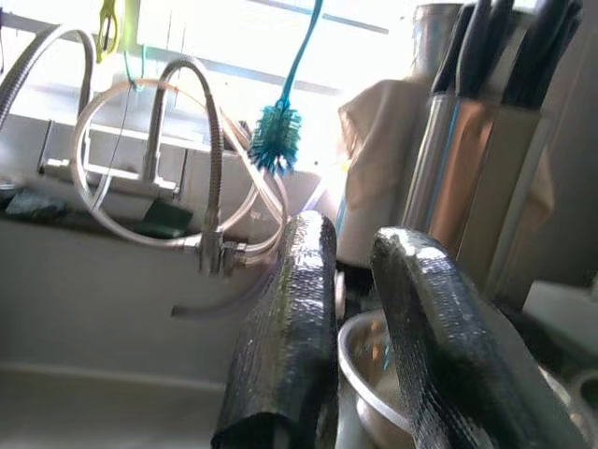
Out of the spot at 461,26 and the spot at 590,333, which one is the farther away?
spot at 590,333
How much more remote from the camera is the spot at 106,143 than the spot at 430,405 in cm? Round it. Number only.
48
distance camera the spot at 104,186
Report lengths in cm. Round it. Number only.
48
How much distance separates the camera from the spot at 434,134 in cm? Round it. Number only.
36
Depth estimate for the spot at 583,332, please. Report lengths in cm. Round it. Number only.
49
